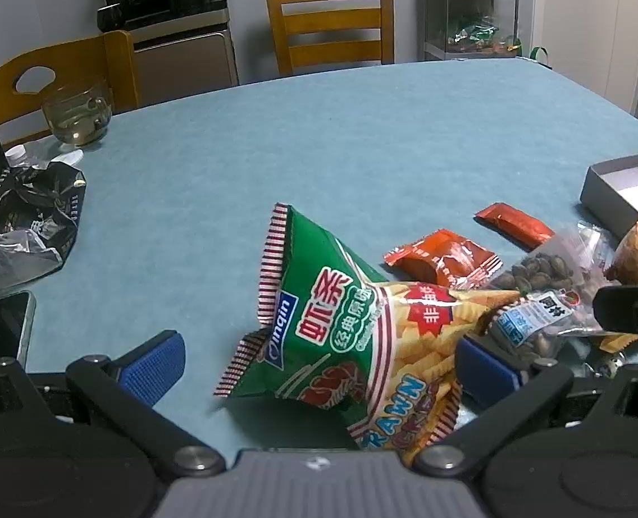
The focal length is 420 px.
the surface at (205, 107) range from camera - 24.3 inches.
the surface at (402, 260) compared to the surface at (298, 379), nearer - The surface at (298, 379).
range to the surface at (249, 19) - 50.9 inches.
